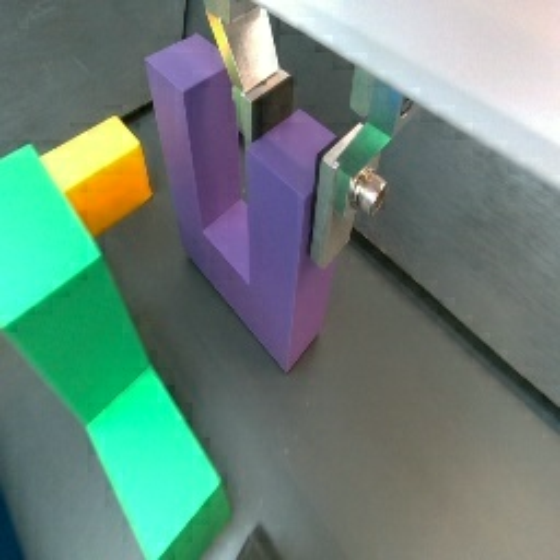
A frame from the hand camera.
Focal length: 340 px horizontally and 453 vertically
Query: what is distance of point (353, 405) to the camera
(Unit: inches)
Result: about 7.5 in
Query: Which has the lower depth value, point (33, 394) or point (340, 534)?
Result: point (340, 534)
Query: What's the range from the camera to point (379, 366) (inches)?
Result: about 7.9 in
